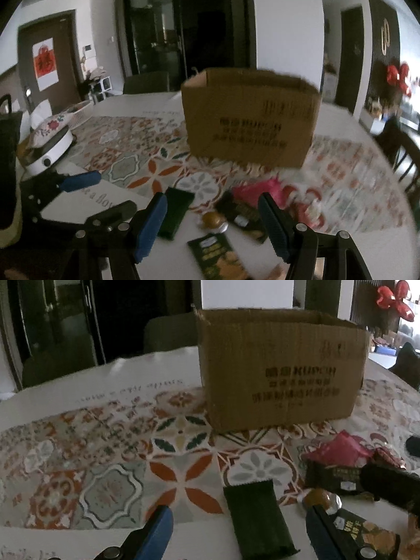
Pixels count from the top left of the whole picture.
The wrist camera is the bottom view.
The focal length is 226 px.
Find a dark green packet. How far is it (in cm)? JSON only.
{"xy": [260, 526], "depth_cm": 19.7}
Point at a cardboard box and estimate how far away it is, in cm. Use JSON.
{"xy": [282, 365], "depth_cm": 25.5}
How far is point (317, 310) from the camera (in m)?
2.70
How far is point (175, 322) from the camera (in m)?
0.62
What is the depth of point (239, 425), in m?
0.30
